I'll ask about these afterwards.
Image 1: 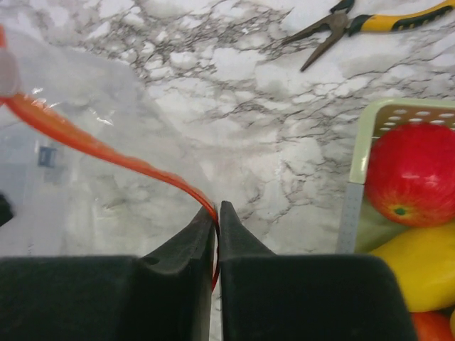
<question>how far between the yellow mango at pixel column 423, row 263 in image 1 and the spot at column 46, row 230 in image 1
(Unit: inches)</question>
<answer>16.7</answer>
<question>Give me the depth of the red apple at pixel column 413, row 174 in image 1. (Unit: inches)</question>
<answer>7.6</answer>
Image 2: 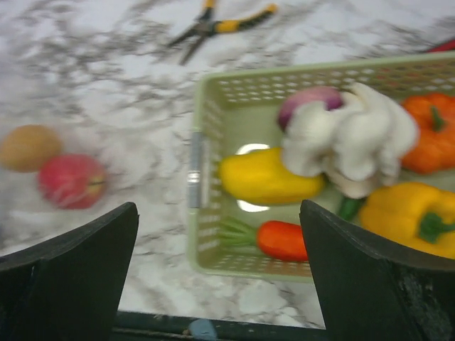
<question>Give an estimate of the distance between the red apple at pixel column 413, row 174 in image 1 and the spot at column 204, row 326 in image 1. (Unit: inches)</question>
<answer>7.2</answer>
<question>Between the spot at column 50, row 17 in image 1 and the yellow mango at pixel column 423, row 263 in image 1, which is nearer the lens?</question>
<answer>yellow mango at pixel column 423, row 263 in image 1</answer>
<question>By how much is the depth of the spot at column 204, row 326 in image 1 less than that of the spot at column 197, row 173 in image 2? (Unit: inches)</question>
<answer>8.5</answer>
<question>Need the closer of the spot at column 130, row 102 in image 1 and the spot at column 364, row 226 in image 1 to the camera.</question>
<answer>spot at column 364, row 226 in image 1</answer>
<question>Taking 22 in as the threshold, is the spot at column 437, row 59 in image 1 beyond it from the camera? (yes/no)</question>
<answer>no</answer>
